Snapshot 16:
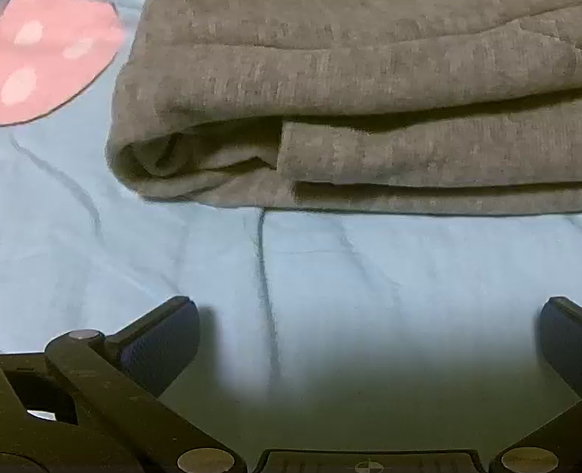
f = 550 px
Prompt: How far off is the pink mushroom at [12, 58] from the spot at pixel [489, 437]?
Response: 25.7 centimetres

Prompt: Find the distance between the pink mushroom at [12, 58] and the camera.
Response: 23.5 centimetres

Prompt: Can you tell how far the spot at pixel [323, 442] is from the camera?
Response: 15.5 centimetres

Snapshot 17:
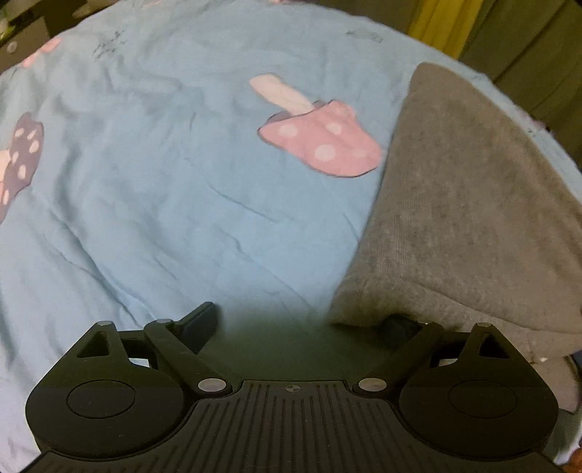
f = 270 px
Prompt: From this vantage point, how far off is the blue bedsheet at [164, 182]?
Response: 19.3 centimetres

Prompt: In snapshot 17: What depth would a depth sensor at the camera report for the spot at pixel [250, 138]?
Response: 22.1 centimetres

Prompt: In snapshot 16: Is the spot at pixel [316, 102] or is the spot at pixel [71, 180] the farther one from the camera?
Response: the spot at pixel [71, 180]

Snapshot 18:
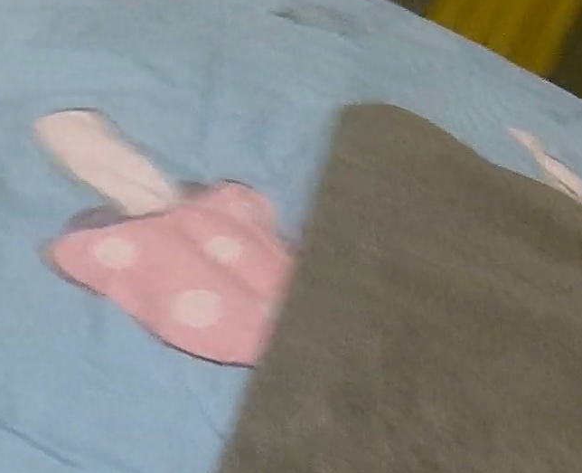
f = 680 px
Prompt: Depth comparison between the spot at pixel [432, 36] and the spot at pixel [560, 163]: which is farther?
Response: the spot at pixel [432, 36]

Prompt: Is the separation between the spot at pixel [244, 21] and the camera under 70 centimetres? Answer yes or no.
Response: yes

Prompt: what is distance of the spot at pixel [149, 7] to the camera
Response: 40.6 centimetres

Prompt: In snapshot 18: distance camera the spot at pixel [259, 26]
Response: 42.1 centimetres

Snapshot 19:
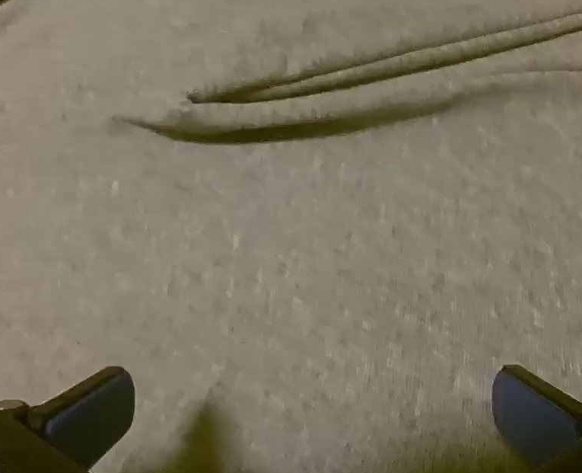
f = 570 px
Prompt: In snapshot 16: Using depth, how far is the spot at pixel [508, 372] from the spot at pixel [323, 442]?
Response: 6.1 centimetres

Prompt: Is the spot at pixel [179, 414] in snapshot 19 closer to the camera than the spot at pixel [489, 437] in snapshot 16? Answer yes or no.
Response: no

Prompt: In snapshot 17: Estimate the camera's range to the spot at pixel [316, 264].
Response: 19.0 centimetres

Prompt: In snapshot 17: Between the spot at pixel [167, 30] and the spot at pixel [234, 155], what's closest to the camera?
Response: the spot at pixel [234, 155]

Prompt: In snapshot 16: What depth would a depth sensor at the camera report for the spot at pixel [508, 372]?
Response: 15.8 centimetres

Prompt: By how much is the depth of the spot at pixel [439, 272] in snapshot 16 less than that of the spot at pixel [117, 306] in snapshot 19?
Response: 4.0 centimetres

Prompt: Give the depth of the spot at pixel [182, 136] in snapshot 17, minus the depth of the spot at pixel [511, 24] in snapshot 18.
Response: -86.0 centimetres

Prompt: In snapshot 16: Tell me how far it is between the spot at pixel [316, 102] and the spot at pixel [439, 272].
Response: 6.8 centimetres

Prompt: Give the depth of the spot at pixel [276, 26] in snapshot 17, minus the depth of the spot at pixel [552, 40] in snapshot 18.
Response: -74.4 centimetres

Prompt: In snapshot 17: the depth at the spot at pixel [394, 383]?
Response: 6.3 centimetres

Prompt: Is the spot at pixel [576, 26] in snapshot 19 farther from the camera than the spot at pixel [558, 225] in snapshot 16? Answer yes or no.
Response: yes

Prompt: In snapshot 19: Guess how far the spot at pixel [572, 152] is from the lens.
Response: 21.6 centimetres

